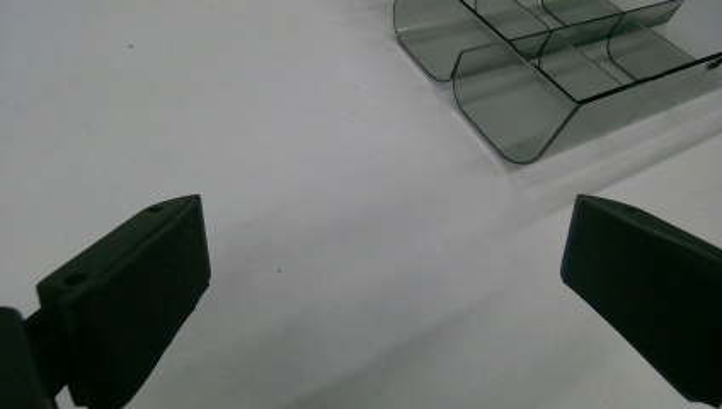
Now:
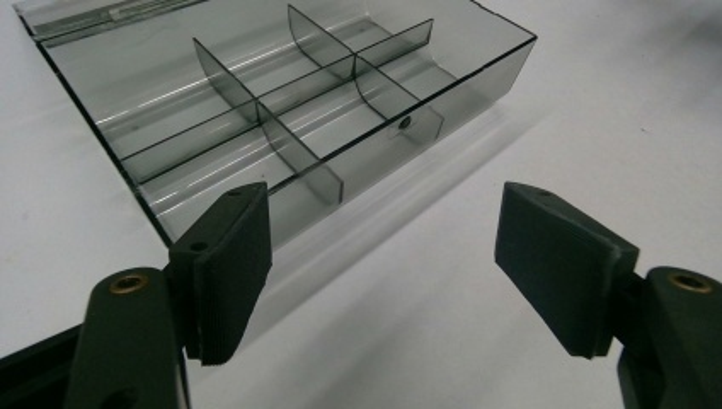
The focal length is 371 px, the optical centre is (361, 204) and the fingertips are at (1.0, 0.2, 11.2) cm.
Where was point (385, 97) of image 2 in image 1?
[638, 58]
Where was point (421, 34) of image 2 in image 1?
[668, 11]
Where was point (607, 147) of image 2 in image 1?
out of view
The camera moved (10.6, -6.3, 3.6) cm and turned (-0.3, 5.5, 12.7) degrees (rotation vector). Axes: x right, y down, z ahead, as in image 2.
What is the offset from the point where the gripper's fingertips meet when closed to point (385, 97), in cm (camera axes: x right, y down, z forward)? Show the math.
Same point in image 1: (638, 58)
Lens distortion: small
Corrected for the turn = (638, 58) rotated by (0.3, -5.5, -12.7) degrees = (551, 14)
Parallax in x = 551 − 385 = 166 px
Pixels from centre = 551 − 361 = 190 px
Depth = (focal length × move right − pixels from centre × move ahead) / parallax = (371 × 10.6 − 190 × 3.6) / 166 = (3932.6 − 684) / 166 = 3248.6 / 166 = 19.6 cm
Right of the camera = (x − centre x) × depth / focal length = (385 − 361) × 19.6 / 371 = 1.3 cm
Down from the camera = (y − centre y) × depth / focal length = (97 − 204) × 19.6 / 371 = -5.7 cm
Offset = (right, down, depth) − fingertips = (1.3, -5.7, 19.6) − (1.0, 0.2, 11.2) = (0.3, -5.9, 8.4) cm
Is that point where the fingertips would close? no
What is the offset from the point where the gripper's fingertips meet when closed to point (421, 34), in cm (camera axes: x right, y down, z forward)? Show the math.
Same point in image 1: (668, 11)
Lens distortion: small
Corrected for the turn = (668, 11) rotated by (0.3, -5.5, -12.7) degrees = (568, -34)
Parallax in x = 568 − 421 = 147 px
Pixels from centre = 568 − 361 = 207 px
Depth = (focal length × move right − pixels from centre × move ahead) / parallax = (371 × 10.6 − 207 × 3.6) / 147 = (3932.6 − 745.2) / 147 = 3187.4 / 147 = 21.7 cm
Right of the camera = (x − centre x) × depth / focal length = (421 − 361) × 21.7 / 371 = 3.5 cm
Down from the camera = (y − centre y) × depth / focal length = (34 − 204) × 21.7 / 371 = -9.9 cm
Offset = (right, down, depth) − fingertips = (3.5, -9.9, 21.7) − (1.0, 0.2, 11.2) = (2.5, -10.1, 10.5) cm
Is that point where the fingertips would close? no
